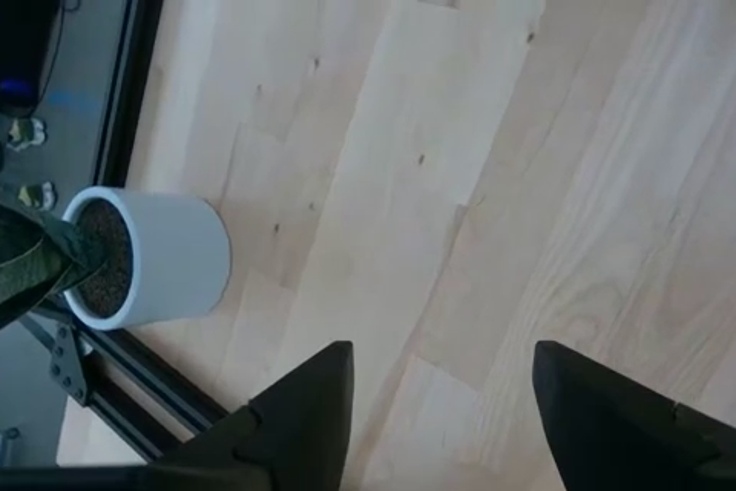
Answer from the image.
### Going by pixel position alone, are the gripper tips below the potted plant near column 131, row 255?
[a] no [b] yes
b

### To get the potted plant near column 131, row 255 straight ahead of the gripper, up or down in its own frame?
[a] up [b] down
b

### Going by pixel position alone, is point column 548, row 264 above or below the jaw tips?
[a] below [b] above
b

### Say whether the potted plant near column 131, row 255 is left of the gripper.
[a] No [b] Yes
b

